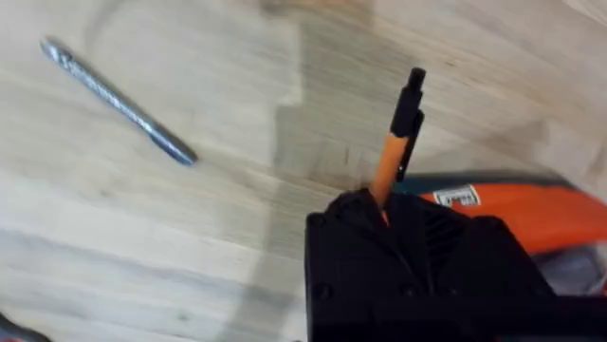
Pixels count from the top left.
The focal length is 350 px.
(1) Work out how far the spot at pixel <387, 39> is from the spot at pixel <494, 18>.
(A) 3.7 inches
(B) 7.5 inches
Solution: (A)
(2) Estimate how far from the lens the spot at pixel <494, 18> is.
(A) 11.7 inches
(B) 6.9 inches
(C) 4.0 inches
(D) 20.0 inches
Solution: (A)
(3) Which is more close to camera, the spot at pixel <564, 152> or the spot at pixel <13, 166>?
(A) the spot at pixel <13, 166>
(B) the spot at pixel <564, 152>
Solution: (A)
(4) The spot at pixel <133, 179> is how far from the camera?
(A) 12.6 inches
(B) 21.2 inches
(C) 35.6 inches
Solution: (A)
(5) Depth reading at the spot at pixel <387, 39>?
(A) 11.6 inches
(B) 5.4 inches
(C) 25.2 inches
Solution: (A)
